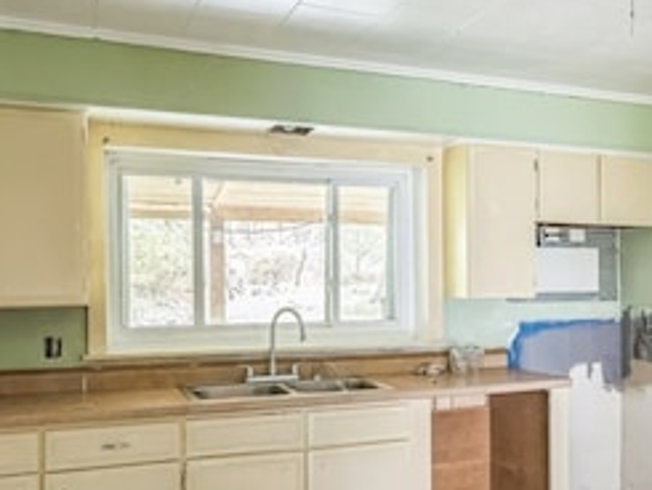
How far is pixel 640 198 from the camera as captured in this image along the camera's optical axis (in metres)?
4.32

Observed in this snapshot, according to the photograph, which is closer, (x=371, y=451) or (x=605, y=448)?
(x=371, y=451)

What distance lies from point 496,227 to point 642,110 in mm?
1112

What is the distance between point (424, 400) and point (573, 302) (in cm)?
140

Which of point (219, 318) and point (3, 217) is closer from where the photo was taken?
point (3, 217)

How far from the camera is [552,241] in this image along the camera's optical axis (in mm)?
4519

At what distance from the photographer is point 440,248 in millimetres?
4257

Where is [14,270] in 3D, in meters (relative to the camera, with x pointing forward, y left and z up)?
(3.43, 1.17, -0.11)

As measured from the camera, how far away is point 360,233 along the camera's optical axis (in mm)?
4282

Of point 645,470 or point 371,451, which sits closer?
point 371,451

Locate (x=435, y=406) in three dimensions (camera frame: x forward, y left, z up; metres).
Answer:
(3.91, -0.54, -0.79)

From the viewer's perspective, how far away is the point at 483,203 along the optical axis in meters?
4.10

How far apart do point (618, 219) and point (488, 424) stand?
1332 millimetres

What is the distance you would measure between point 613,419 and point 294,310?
2.03 m

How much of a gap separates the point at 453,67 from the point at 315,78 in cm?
67

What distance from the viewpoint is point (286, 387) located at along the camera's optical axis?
3.87m

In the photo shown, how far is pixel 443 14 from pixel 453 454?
2.31 meters

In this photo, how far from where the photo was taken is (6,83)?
11.5 feet

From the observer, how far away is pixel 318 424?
11.4 ft

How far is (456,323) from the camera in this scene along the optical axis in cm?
432

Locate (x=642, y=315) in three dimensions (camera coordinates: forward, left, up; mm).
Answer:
(4441, -1821, -403)
